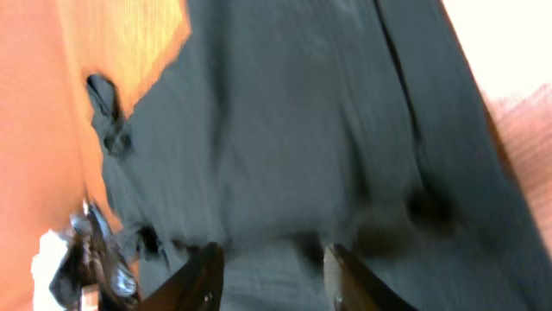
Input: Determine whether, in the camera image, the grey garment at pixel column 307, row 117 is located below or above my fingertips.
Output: Above.
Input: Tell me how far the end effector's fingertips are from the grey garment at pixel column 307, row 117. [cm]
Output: About 7.2 cm.
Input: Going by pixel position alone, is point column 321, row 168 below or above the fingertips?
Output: Above.
